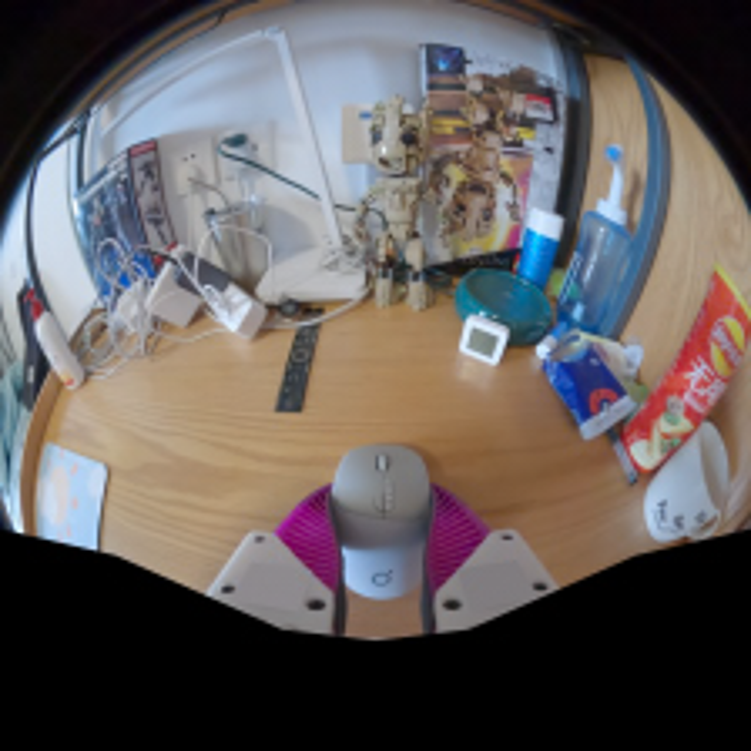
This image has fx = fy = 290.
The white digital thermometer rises 44 mm from the work surface.
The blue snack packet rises 30 mm from the work surface.
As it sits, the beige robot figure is 219 mm tall.
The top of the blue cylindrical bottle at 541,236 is 127 mm above the work surface.
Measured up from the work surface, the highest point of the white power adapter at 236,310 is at 50 mm.
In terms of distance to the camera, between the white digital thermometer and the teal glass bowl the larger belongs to the teal glass bowl.
